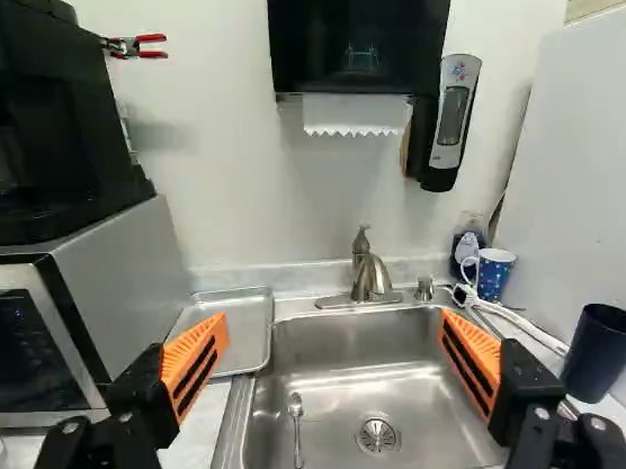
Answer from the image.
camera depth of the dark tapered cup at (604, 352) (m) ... 0.388
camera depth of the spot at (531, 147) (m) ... 0.643
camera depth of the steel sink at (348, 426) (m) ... 0.628
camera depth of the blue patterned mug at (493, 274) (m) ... 0.684
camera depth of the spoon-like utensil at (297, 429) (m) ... 0.622
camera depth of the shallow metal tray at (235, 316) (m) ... 0.723
